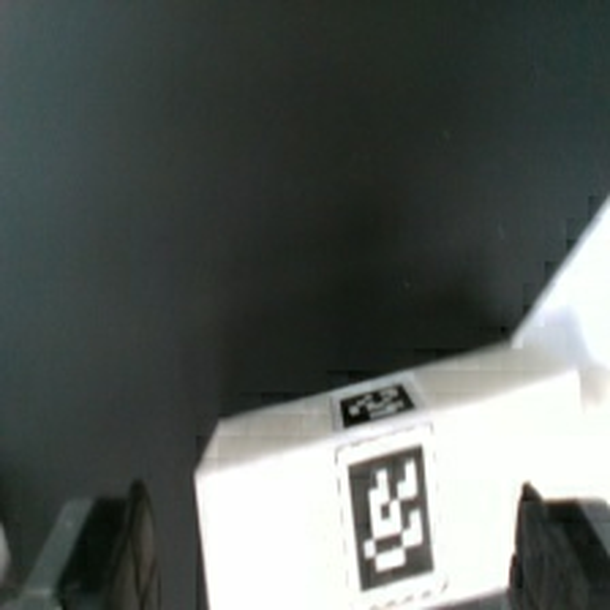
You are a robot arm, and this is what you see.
Next, the distance between the spot at (409, 61) and the spot at (322, 213). Give it in cm. Number only. -> 3.8
What's the camera depth reading for the spot at (243, 428), in cm? Number only. -> 13.2
between the spot at (333, 507) and the spot at (322, 213) which is further from camera -> spot at (322, 213)
How far is the spot at (521, 401) from where the picture was taken, in cm? Number only. -> 11.0
Compare the depth of the spot at (409, 61) and the spot at (575, 431). Which is farther? -> spot at (409, 61)
camera to the spot at (407, 115) distance pls
Give it in cm. Number only. -> 13.7
What is the true 3D distance from the spot at (575, 431) to the spot at (521, 401), in cm? Number only. -> 1.5
